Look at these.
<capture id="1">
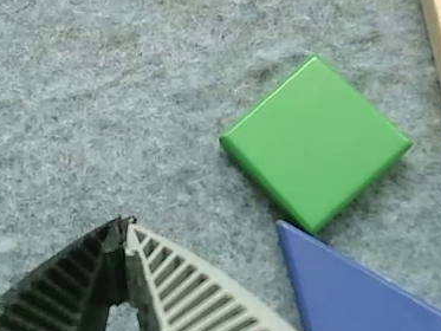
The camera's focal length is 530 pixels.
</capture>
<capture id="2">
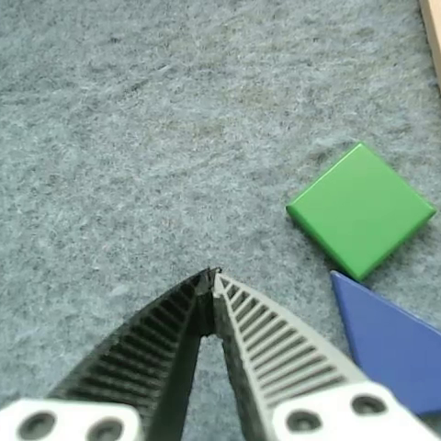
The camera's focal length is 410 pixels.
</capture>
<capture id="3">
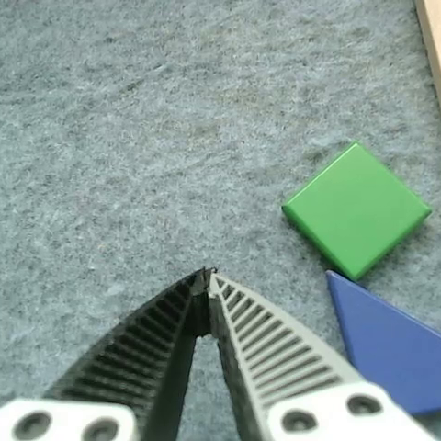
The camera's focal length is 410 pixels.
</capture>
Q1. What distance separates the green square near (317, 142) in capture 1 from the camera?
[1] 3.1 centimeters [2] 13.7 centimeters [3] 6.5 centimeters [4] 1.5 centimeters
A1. [2]

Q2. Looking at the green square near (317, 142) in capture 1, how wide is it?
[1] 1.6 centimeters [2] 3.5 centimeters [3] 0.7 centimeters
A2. [2]

